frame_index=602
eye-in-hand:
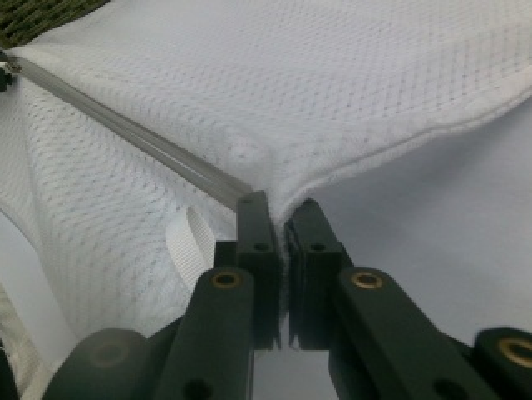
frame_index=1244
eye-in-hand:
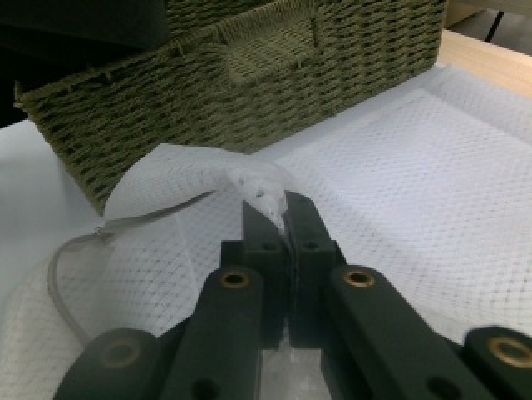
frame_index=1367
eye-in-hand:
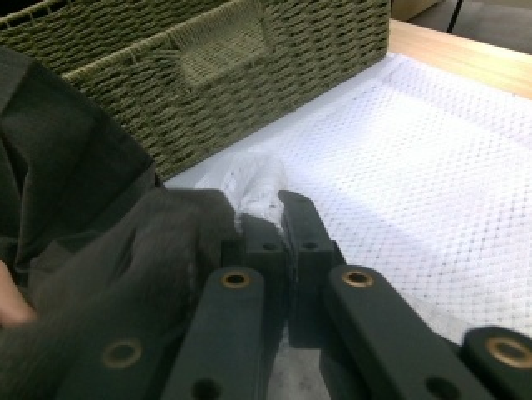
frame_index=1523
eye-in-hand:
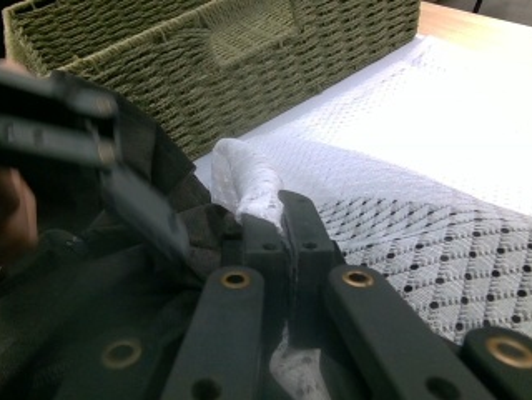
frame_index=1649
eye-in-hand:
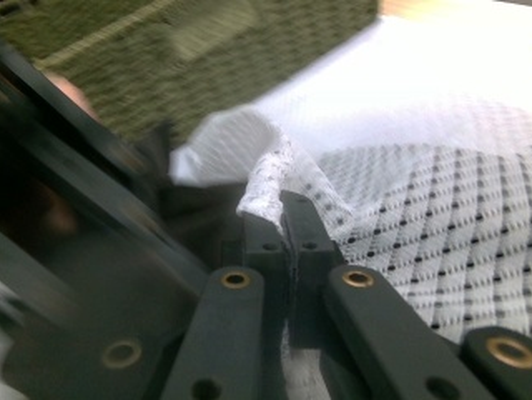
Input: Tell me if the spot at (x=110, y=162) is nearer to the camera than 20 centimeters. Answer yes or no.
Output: Yes
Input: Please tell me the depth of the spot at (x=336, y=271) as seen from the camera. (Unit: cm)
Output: About 7.6 centimeters
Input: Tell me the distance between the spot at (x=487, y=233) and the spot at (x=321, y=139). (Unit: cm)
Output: About 14.2 centimeters
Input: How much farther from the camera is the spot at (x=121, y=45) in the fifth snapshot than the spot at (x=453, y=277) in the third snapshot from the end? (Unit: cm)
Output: 4.2 centimeters
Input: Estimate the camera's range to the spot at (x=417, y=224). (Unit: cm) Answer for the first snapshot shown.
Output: About 18.3 centimeters
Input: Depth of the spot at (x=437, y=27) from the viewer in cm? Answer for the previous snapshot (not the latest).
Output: About 43.1 centimeters
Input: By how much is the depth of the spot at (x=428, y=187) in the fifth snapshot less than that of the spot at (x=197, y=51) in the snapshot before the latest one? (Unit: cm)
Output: 4.2 centimeters
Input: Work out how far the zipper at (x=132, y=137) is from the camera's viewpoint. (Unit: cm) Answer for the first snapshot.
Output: About 18.8 centimeters
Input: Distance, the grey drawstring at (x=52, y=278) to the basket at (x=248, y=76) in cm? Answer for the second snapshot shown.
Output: About 22.2 centimeters
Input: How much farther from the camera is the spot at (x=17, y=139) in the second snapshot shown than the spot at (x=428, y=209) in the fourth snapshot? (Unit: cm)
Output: 26.6 centimeters
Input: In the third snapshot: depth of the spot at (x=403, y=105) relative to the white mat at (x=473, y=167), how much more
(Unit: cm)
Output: About 6.2 centimeters
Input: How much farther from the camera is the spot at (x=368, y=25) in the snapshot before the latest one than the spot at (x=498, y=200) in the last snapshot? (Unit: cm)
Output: 13.1 centimeters
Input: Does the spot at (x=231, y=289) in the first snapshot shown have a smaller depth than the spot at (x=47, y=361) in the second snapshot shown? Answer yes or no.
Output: Yes
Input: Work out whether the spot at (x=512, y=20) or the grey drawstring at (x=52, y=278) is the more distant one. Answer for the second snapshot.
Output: The spot at (x=512, y=20)
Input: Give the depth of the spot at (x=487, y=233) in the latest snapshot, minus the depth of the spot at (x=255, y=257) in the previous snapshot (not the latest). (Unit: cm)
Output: 12.9 centimeters
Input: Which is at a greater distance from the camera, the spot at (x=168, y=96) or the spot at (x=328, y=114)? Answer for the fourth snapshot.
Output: The spot at (x=328, y=114)
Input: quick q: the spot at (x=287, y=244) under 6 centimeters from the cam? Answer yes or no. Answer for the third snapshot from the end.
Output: No
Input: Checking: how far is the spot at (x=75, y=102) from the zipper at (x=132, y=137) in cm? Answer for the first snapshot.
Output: About 6.5 centimeters
